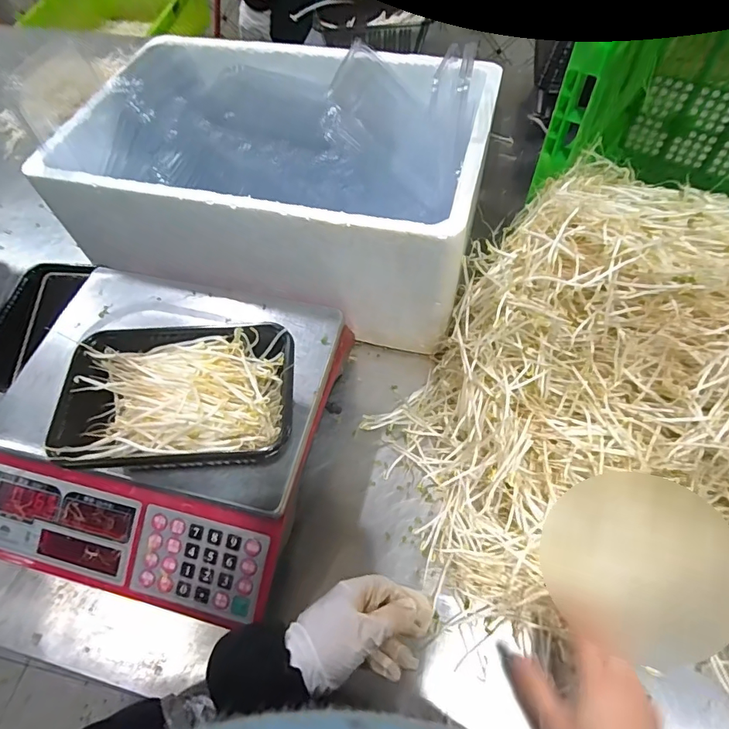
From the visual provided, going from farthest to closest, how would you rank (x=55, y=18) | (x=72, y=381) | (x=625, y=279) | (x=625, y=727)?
(x=55, y=18) > (x=625, y=279) > (x=72, y=381) > (x=625, y=727)

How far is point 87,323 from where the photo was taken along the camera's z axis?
51.0 centimetres

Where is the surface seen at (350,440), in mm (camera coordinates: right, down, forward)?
(-15, 87, 530)

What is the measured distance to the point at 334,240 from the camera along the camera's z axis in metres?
0.46

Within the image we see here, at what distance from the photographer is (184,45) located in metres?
0.61

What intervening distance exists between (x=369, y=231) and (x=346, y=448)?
241mm

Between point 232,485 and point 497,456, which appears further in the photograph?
point 497,456

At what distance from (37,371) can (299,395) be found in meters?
0.27

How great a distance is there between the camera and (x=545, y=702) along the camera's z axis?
0.33 m

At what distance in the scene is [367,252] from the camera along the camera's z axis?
452 mm

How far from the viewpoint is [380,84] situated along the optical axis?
23.21 inches

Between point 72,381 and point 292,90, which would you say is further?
point 292,90

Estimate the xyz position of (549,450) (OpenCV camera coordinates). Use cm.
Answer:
(17.7, 8.2, 44.4)

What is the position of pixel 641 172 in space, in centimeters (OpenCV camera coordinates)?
(44.8, -31.1, 75.4)

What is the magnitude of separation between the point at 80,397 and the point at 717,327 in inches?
20.81

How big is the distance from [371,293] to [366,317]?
0.157 feet

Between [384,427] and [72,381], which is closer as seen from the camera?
[72,381]

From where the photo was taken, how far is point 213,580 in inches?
16.10

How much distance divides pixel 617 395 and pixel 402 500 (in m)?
0.24

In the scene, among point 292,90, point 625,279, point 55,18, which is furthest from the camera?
point 55,18

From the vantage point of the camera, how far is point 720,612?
0.40m

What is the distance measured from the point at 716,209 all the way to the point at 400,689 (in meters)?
0.50

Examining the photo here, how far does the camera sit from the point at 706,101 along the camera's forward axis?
65.4 centimetres
